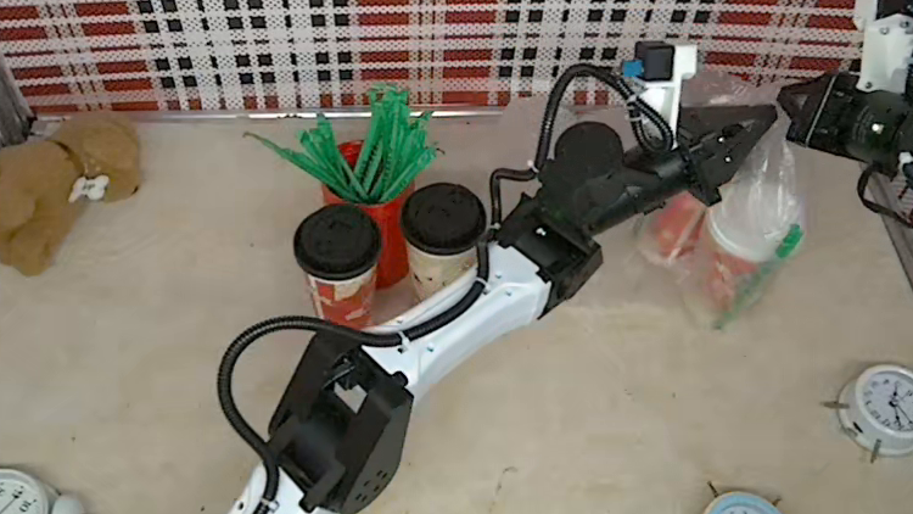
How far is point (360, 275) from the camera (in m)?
0.88
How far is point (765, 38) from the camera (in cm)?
119.2
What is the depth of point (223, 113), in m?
1.27
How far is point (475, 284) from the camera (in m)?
0.73
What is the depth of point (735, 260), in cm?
84.7
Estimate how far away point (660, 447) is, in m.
0.93
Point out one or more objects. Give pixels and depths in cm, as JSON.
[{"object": "brown teddy bear", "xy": [21, 201], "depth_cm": 99.3}]
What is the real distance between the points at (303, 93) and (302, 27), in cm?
12.5
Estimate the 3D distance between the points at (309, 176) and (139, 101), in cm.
42.7
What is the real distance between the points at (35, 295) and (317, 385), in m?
0.53
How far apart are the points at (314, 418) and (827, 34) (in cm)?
87.9
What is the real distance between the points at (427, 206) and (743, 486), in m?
0.42
